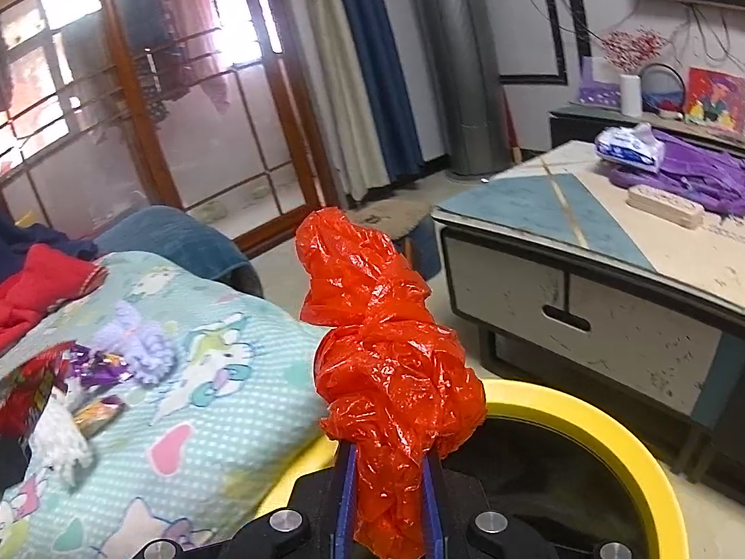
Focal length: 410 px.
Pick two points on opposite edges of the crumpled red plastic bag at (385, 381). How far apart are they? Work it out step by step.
Real size ≈ 4.9 cm
Edges: (318, 394), (467, 366)
Size in pixels = √((467 − 318)² + (394 − 366)²) = 152 px
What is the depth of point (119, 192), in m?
1.54
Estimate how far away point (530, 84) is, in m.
1.91
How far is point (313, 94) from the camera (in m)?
1.82
